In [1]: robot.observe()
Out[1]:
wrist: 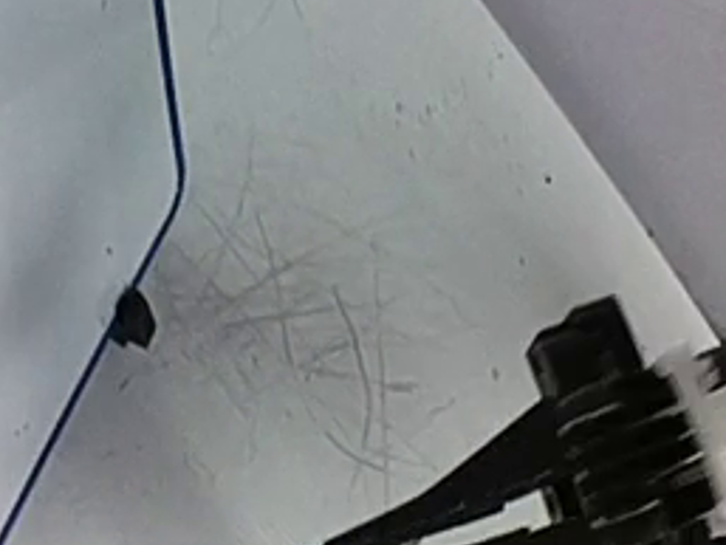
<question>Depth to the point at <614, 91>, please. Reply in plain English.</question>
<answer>The point at <614, 91> sits about 719 mm away.</answer>
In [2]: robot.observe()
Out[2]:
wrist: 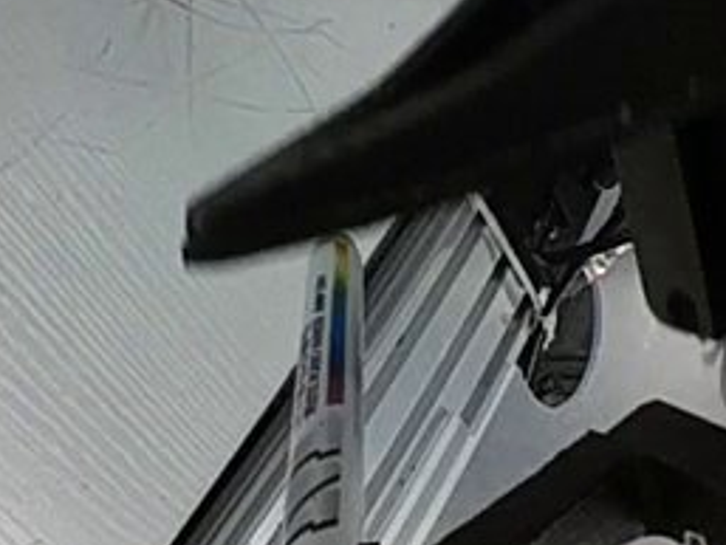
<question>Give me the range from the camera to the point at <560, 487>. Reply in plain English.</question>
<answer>Somewhere near 148 mm.</answer>
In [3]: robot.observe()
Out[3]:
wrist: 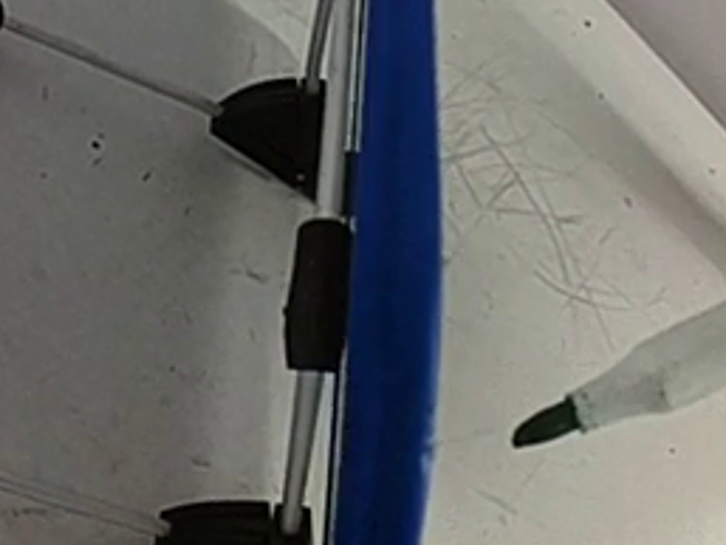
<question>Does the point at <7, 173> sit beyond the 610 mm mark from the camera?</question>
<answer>no</answer>
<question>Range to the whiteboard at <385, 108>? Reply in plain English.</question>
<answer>It's about 70 mm away.</answer>
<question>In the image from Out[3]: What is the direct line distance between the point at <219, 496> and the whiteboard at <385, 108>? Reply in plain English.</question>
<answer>I'd say 226 mm.</answer>
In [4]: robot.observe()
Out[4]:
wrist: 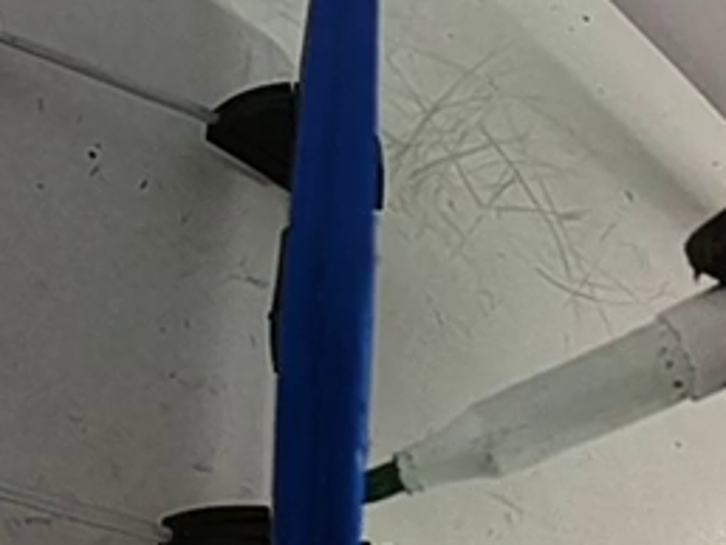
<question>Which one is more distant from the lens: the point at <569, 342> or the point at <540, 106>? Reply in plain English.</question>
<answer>The point at <540, 106>, it's more distant.</answer>
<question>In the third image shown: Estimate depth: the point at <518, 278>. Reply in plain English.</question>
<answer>The camera is 436 mm from the point at <518, 278>.</answer>
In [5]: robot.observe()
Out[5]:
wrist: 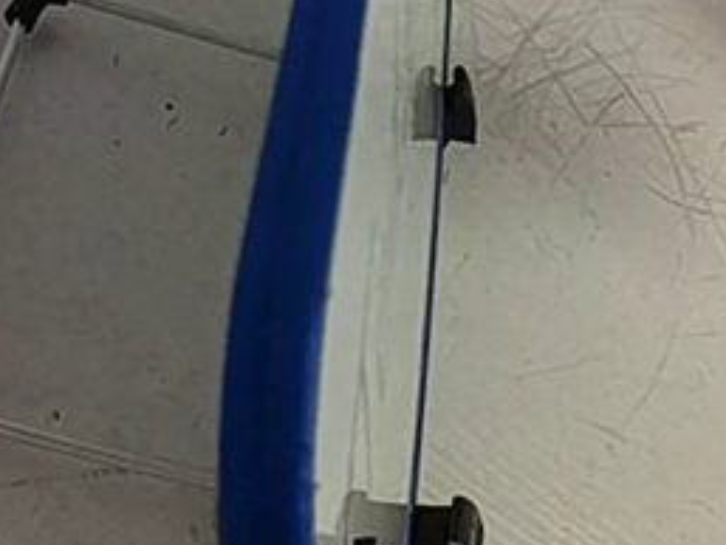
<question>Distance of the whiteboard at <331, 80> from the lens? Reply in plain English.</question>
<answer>Close to 73 mm.</answer>
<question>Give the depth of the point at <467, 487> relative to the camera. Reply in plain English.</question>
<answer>305 mm or so.</answer>
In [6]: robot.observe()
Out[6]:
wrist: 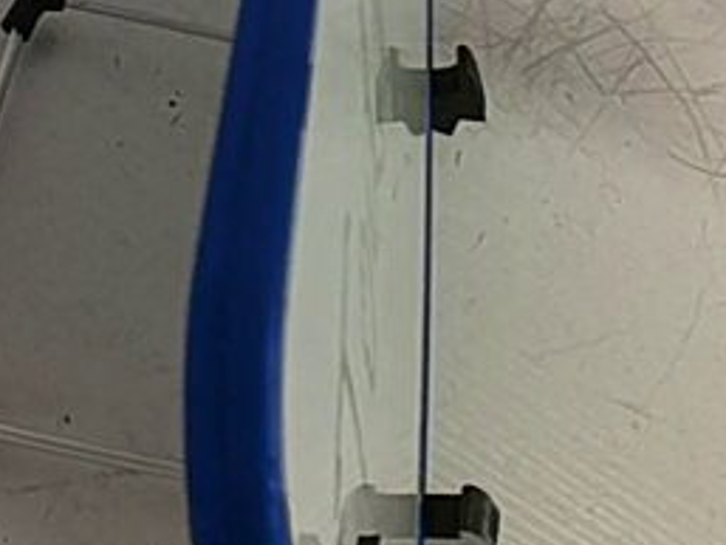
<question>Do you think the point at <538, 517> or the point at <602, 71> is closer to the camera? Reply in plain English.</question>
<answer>The point at <538, 517>, I think.</answer>
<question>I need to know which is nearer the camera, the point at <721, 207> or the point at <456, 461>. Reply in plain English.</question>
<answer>The point at <456, 461> is closest.</answer>
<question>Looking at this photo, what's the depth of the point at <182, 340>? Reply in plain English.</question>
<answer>284 mm or so.</answer>
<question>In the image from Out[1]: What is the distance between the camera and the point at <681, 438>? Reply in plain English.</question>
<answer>Estimated at 183 mm.</answer>
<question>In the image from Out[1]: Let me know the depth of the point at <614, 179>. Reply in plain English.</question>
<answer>The depth is 735 mm.</answer>
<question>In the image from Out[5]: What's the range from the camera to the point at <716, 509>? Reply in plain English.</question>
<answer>Depth: 350 mm.</answer>
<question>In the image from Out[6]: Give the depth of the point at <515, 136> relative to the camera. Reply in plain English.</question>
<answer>380 mm, roughly.</answer>
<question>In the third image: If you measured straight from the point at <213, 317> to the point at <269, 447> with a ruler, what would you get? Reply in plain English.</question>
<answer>Around 46 mm, point to point.</answer>
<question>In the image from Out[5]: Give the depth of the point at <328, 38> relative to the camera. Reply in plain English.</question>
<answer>The camera is 74 mm from the point at <328, 38>.</answer>
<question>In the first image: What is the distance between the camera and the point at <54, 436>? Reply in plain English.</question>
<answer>The depth is 386 mm.</answer>
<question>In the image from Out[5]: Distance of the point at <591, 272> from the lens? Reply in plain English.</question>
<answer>Somewhere near 380 mm.</answer>
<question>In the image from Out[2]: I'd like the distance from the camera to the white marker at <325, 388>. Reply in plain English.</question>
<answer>About 138 mm from the camera.</answer>
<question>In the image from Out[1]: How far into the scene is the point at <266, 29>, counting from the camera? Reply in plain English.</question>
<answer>575 mm.</answer>
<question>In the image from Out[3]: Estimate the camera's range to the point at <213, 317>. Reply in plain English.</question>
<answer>Close to 310 mm.</answer>
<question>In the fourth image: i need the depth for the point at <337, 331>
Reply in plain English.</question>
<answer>Somewhere near 64 mm.</answer>
